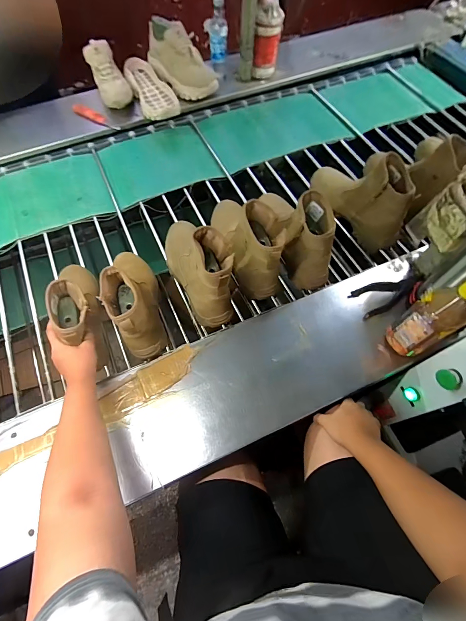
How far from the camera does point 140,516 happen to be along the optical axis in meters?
1.10

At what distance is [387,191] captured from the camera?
2.507 ft

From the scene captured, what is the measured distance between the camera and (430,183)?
856mm

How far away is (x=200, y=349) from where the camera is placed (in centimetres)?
65.1

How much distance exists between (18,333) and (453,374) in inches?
50.11

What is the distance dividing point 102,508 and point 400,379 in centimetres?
69.2

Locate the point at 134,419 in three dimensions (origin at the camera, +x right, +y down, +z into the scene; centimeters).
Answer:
(-19.8, 22.1, 57.6)

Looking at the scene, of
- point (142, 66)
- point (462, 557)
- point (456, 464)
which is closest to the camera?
point (462, 557)

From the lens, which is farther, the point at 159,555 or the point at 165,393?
the point at 159,555

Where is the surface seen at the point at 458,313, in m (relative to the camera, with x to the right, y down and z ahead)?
(0.389, 0.011, 0.548)

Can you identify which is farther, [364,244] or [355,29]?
[355,29]

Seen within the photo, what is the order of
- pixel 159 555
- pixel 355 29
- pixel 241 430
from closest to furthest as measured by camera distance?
pixel 241 430, pixel 159 555, pixel 355 29

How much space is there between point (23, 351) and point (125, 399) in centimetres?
70.3

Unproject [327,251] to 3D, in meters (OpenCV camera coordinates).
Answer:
(0.199, -0.120, 0.675)

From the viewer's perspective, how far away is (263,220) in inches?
27.03

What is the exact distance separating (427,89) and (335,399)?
1435mm

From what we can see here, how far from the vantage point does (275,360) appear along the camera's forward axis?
665 mm

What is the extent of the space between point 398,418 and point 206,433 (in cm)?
52.1

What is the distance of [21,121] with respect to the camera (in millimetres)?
1143

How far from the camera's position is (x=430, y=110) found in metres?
1.28

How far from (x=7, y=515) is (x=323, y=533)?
1.867 feet

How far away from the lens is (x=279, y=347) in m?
0.67
